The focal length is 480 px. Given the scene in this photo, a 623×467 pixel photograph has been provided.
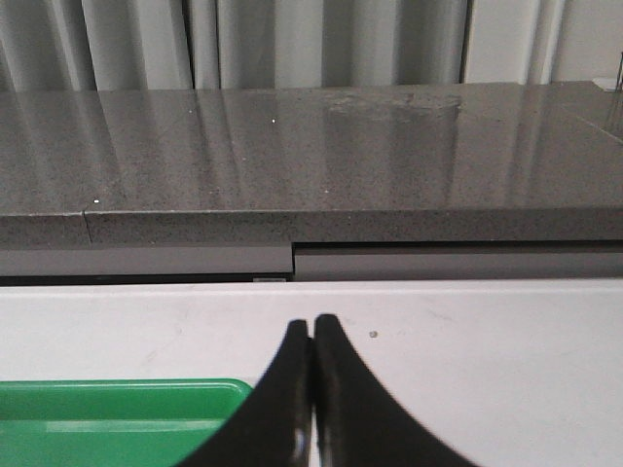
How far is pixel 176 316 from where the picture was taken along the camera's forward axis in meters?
0.520

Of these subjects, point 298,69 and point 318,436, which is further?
point 298,69

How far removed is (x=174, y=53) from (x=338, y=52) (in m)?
0.356

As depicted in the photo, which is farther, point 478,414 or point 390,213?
point 390,213

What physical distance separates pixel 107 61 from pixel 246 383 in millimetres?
913

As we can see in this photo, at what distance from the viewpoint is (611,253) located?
55.1cm

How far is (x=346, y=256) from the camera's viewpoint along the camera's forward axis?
22.21 inches

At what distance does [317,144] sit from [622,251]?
0.413 meters

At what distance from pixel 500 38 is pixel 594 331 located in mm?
737

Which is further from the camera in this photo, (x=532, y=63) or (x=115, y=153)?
(x=532, y=63)

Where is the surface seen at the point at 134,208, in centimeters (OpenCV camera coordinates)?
(-19.3, -1.5, 53.5)

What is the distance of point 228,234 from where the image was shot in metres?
0.535

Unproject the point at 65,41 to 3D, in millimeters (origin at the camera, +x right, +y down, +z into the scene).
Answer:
(-521, -389, 1039)

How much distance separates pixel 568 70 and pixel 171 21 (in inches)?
33.68

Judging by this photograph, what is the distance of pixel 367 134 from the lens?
0.758m

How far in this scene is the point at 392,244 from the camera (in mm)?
565

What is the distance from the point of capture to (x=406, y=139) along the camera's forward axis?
0.733 meters

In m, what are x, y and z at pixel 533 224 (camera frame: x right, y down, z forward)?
(0.242, 0.002, 0.517)

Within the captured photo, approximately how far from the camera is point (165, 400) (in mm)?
397

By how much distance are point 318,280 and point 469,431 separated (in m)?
0.248

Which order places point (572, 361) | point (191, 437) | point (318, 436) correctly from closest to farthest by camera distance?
point (318, 436) < point (191, 437) < point (572, 361)

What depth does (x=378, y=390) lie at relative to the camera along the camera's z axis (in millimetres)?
81

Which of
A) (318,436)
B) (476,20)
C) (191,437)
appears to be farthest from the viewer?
(476,20)
